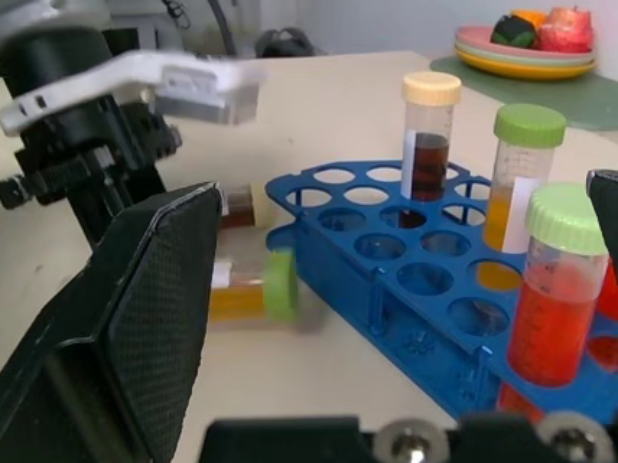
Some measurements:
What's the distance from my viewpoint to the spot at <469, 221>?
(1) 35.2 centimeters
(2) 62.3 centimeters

(1)

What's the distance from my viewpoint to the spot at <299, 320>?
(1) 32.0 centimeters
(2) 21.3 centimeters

(1)

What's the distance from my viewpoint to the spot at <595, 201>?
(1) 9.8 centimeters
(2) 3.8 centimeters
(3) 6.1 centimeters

(1)

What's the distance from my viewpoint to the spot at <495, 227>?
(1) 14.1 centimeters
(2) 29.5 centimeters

(2)

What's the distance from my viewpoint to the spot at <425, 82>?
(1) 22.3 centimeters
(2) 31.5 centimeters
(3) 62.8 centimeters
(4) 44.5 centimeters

(2)

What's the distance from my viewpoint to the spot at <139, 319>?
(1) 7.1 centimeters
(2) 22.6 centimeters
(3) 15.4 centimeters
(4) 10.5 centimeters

(1)

